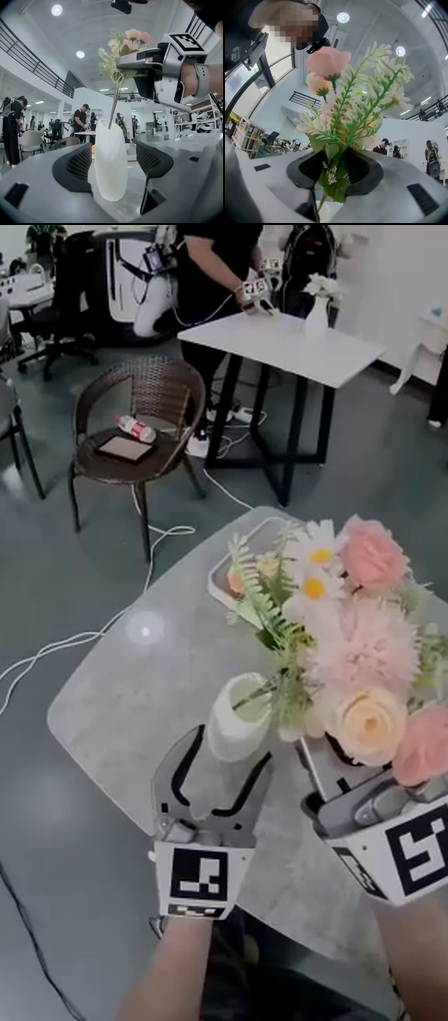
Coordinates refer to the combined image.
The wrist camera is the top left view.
What's the distance to the point at column 71, row 63 from the camera position?
1: 5.4 feet
2: 10.9 feet
3: 21.6 feet
2: 10.9 feet
Compared with the point at column 74, row 59, is the point at column 153, row 57 farther from the camera?
1: No
2: Yes
1: No
camera distance: the point at column 69, row 93 less than the point at column 140, row 57?
1: Yes
2: No
2: No
How far is the point at column 84, row 61 from where the picture was taken?
1: 21.5 feet
2: 40.0 feet
3: 11.5 feet
4: 6.2 feet
3: 11.5 feet
How far is the point at column 71, row 63 located from the point at column 148, row 143?
1: 17.0 feet
2: 10.0 feet
1: 17.0 feet
